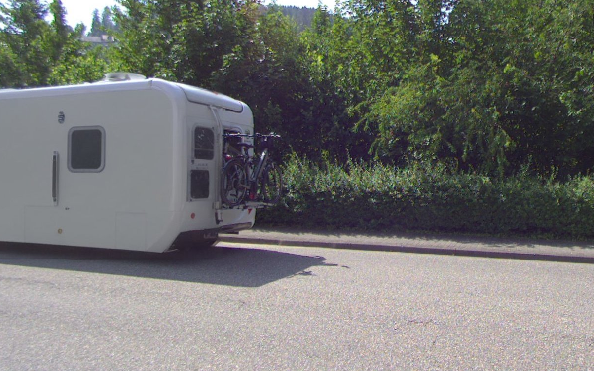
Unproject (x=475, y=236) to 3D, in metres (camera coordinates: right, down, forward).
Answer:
(3.49, 0.96, 9.14)

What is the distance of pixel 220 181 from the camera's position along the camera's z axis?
24.5ft

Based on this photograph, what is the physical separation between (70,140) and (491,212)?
776 centimetres

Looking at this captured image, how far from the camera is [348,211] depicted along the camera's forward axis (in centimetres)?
1088

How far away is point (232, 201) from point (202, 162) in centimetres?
82

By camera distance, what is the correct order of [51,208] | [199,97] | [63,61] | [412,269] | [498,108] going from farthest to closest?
[63,61] > [498,108] > [51,208] > [199,97] > [412,269]

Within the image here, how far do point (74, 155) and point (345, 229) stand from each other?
521cm

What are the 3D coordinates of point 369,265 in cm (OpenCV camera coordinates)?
(109, 115, 716)

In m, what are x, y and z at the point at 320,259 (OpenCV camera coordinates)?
(0.38, 1.13, 7.70)

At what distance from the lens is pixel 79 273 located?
7006 millimetres

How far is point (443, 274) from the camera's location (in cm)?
635

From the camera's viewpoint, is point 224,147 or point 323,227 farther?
point 323,227

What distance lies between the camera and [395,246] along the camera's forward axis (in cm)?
883

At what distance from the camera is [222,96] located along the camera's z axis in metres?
7.52

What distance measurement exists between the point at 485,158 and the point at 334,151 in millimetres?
4894

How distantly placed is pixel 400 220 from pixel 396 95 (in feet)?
8.65

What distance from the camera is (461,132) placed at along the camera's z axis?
34.6 feet

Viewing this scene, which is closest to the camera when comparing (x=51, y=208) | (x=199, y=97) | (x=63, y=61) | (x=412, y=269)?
(x=412, y=269)

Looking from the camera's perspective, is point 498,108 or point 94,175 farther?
point 498,108

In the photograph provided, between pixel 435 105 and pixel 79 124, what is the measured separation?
7558 millimetres

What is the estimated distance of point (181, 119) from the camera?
736 centimetres

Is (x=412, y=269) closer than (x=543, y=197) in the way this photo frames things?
Yes

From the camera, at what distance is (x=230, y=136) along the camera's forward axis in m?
7.79
